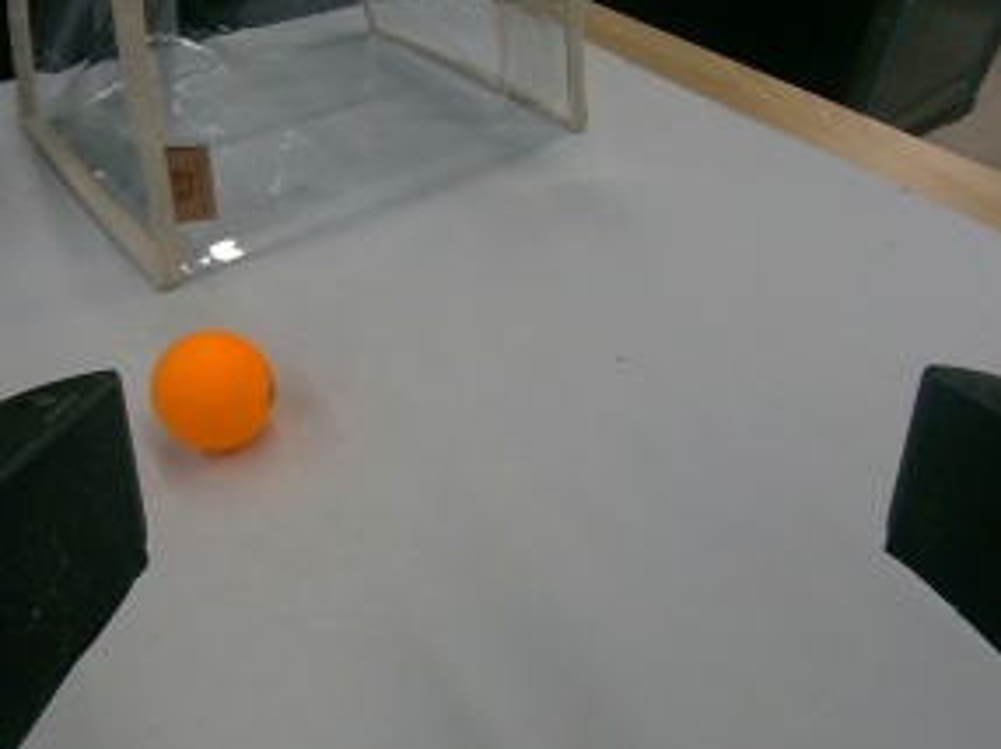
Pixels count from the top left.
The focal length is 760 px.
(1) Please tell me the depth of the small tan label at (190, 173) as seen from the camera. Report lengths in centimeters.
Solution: Roughly 31.2cm.
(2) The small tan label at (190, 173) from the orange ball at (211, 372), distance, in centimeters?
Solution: 11.6cm or so.
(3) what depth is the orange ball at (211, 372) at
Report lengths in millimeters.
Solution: 241mm or so.
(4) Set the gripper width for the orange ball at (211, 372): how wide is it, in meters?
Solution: Something like 0.037m.
